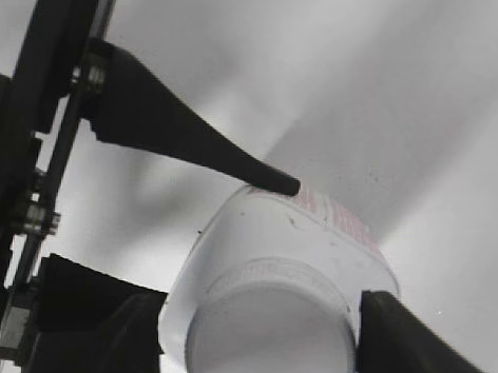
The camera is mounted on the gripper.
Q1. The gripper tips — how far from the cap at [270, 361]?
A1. I'd put it at 9 millimetres.

